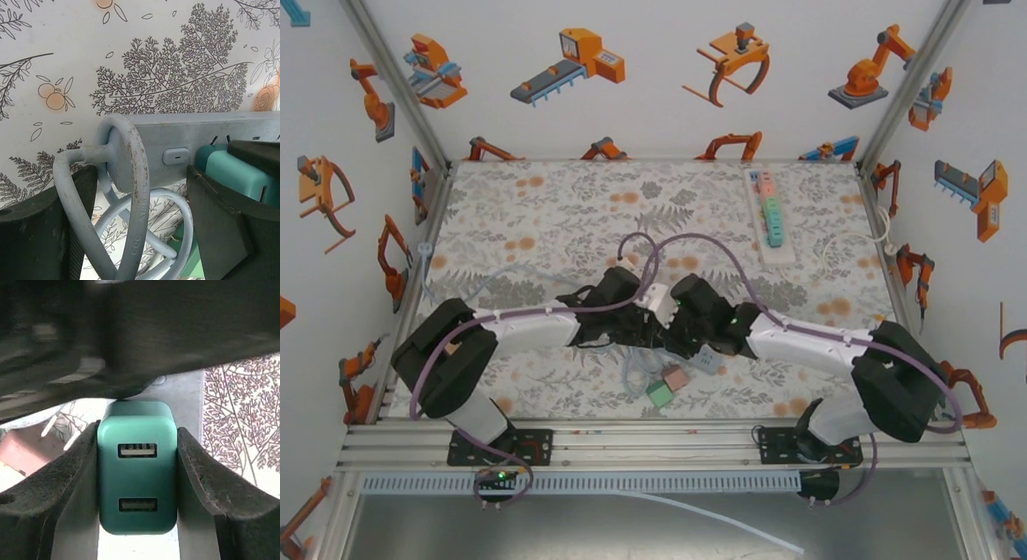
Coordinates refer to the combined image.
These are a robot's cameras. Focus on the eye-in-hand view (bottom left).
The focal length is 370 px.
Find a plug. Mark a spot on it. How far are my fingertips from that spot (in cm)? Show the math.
Where the fingertips would meet: pixel (139, 432), depth ≈ 14.9 cm
Plug: pixel (136, 480), depth ≈ 11.7 cm
Forward = object depth - fingertip depth = 11.7 - 14.9 = -3.2 cm
Right of the fingertips ≈ -0.1 cm
Down from the fingertips ≈ 1.1 cm
Straight-line distance = sqrt(forward^2 + right^2 + down^2) = sqrt((-3.2)^2 + (-0.1)^2 + 1.1^2) = 3.4 cm
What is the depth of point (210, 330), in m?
0.06
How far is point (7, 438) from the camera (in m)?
0.17
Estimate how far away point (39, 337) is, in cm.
7.1
